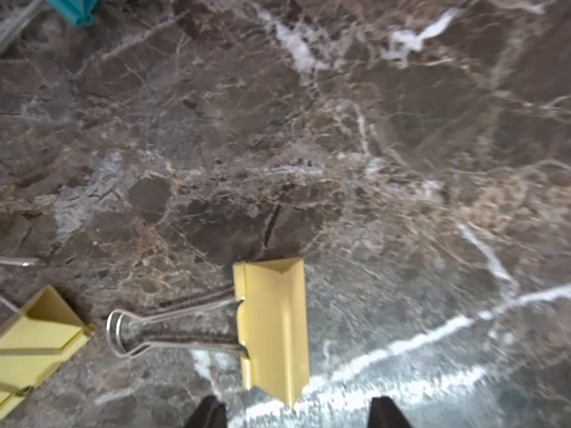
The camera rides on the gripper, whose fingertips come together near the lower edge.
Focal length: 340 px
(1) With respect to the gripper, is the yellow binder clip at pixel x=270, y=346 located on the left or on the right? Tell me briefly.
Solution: My answer: left.
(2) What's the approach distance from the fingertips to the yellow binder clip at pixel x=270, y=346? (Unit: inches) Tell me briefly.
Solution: Looks like 1.4 inches.
